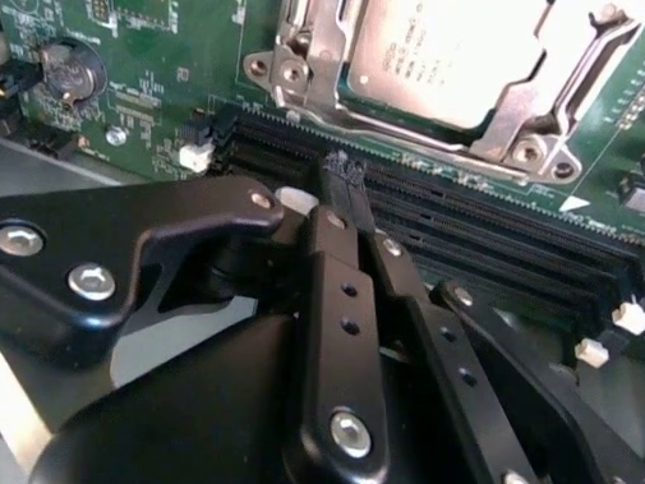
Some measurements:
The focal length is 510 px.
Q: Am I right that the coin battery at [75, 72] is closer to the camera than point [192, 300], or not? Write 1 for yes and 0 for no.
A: 0
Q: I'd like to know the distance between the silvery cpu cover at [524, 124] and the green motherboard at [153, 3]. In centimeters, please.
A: That's roughly 11.3 centimeters.
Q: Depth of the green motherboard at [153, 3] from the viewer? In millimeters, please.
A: About 146 millimeters from the camera.
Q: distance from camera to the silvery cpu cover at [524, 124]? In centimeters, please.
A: About 13.7 centimeters.
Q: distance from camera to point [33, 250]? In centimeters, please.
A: Roughly 7.1 centimeters.
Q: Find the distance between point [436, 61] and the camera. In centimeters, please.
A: Looks like 12.7 centimeters.
